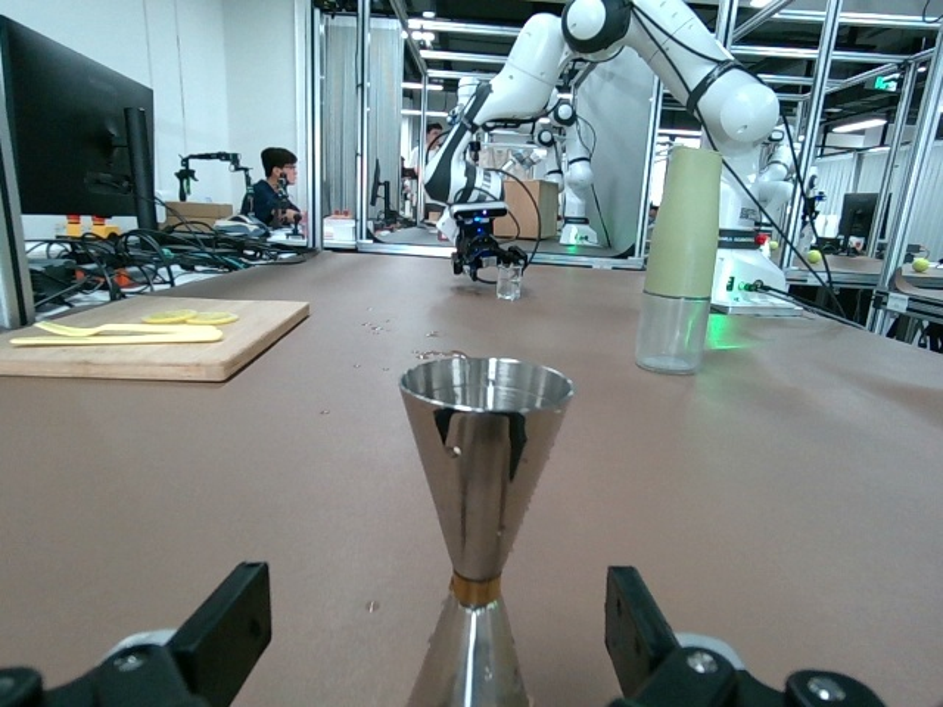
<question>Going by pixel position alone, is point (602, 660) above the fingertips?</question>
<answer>no</answer>
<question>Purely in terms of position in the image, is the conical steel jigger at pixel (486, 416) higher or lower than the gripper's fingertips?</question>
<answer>higher</answer>
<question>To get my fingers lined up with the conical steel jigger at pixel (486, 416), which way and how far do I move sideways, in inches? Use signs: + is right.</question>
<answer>0.5</answer>
